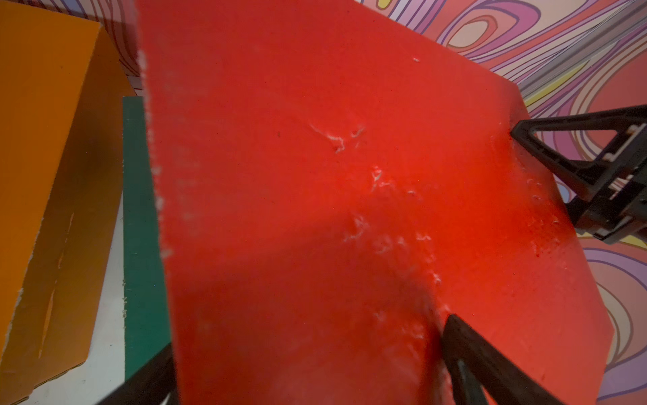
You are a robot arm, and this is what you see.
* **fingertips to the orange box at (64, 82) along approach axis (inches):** 7.1
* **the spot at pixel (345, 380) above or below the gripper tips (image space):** below
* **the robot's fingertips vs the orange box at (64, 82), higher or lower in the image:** lower
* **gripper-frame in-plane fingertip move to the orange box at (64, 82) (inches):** left: 9.9 / up: 3.3
